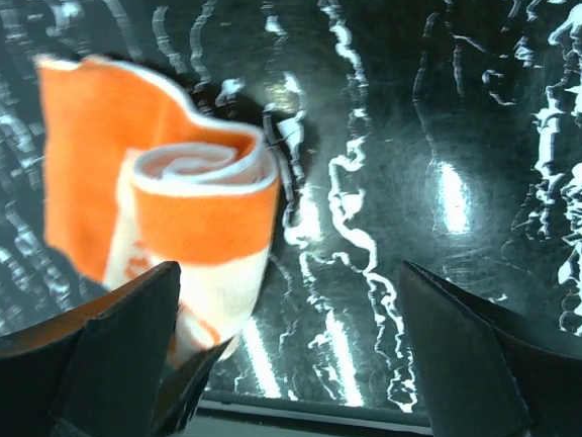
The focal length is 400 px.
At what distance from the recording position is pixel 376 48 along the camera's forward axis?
21.9cm

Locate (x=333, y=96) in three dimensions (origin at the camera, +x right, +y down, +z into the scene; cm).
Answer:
(2.6, -7.3, 23.8)

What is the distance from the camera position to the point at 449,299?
0.342 feet

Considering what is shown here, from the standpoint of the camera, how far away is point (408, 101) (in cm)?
22.6

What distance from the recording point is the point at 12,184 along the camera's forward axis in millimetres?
364

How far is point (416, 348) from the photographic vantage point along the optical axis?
0.13m

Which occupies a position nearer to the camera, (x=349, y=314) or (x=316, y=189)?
(x=316, y=189)

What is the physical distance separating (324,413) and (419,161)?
26.4 centimetres

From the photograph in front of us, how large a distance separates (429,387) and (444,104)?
0.530 feet

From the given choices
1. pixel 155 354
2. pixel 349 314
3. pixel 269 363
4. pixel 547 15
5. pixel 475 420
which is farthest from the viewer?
pixel 269 363

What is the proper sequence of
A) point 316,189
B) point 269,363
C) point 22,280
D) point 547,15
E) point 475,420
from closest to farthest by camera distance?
point 475,420
point 547,15
point 316,189
point 269,363
point 22,280

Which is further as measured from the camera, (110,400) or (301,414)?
(301,414)

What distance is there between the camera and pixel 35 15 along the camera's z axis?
27.7 cm

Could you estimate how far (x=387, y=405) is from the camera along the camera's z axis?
342 millimetres

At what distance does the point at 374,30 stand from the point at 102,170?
8.66 inches

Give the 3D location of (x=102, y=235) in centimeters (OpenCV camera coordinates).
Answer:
(-15.7, 1.4, 32.8)

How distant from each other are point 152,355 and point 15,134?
31.0 cm

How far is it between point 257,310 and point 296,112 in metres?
0.17

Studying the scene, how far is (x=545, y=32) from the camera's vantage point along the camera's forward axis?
0.19m

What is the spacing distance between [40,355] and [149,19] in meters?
0.24

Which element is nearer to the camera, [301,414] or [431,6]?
[431,6]

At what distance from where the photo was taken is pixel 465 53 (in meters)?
0.21

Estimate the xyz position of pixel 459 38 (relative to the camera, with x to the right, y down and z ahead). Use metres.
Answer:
(0.088, -0.094, 0.205)
